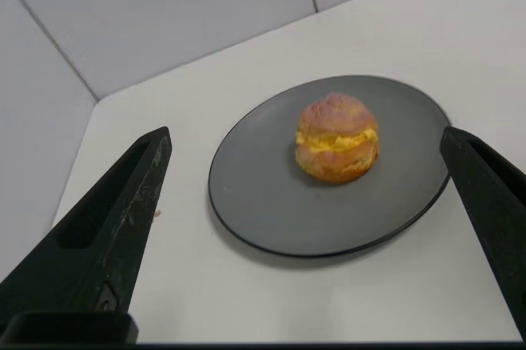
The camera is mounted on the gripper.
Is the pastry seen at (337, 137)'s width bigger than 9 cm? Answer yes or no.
no
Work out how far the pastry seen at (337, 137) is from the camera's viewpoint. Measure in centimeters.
29.0
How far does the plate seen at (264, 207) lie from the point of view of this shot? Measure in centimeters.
32.4
